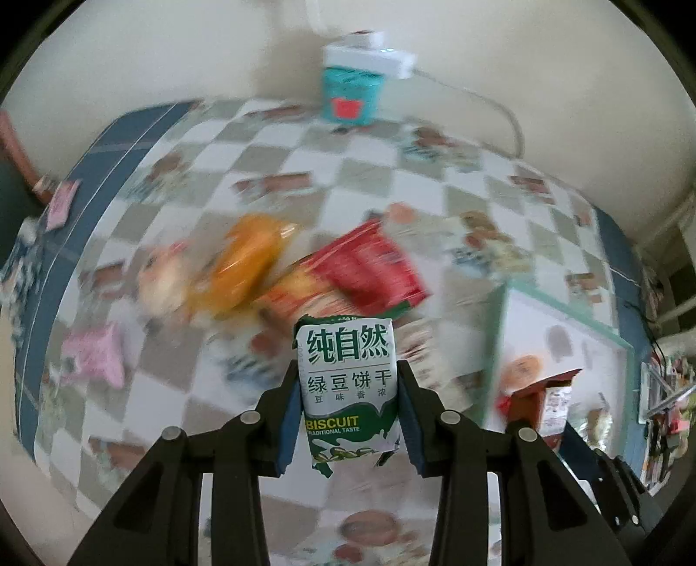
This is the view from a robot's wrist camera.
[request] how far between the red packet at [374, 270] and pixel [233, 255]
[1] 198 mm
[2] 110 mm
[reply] [2] 110 mm
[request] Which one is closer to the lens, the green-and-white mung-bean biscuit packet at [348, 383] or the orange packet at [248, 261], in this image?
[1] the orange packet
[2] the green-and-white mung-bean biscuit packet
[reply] [2] the green-and-white mung-bean biscuit packet
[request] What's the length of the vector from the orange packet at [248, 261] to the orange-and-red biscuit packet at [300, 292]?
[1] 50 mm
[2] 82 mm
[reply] [1] 50 mm
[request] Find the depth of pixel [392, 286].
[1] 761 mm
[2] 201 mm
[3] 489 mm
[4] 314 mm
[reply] [2] 201 mm
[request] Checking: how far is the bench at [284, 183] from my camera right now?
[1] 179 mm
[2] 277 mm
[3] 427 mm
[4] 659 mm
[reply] [2] 277 mm
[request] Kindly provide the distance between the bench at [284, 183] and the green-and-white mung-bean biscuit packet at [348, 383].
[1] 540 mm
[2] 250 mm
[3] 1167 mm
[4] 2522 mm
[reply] [2] 250 mm
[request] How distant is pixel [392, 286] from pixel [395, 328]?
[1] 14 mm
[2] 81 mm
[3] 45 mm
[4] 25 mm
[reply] [3] 45 mm
